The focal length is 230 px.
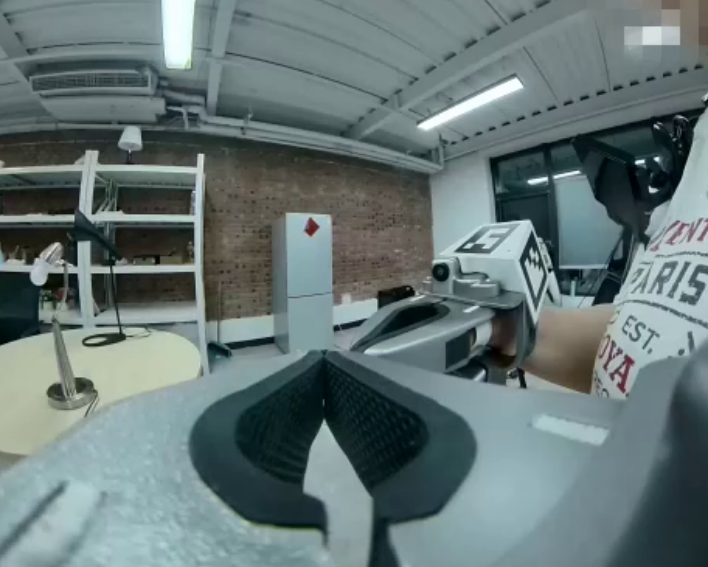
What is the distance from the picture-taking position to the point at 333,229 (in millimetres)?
3022

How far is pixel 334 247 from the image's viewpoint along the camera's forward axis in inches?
120.65

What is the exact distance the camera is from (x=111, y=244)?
0.68m

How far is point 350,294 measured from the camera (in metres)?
3.30

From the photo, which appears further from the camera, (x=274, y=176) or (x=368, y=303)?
(x=368, y=303)

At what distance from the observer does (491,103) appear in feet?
7.12

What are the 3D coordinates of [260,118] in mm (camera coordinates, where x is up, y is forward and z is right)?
(2048, 2316, -1138)

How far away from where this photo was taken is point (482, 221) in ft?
11.54

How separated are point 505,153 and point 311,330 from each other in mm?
3814

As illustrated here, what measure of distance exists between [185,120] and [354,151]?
2.07 m

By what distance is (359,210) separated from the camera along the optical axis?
127.08 inches

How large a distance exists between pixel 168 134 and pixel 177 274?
61.73 inches

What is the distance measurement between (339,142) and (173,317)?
256.2 centimetres

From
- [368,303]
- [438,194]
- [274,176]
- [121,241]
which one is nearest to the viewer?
[121,241]

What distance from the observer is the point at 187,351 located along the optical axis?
813 mm

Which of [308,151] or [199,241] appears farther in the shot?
[308,151]

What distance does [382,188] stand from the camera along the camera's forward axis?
343.5 centimetres

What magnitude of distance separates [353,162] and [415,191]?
4.389 ft

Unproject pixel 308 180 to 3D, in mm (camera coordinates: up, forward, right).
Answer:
(1296, 2734, -563)

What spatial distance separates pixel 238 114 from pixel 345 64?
145.3 centimetres

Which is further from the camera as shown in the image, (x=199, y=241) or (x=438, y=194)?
(x=438, y=194)

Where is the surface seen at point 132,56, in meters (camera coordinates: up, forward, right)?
(1.836, 0.836, -1.801)

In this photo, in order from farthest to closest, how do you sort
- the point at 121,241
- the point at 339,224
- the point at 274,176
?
1. the point at 339,224
2. the point at 274,176
3. the point at 121,241
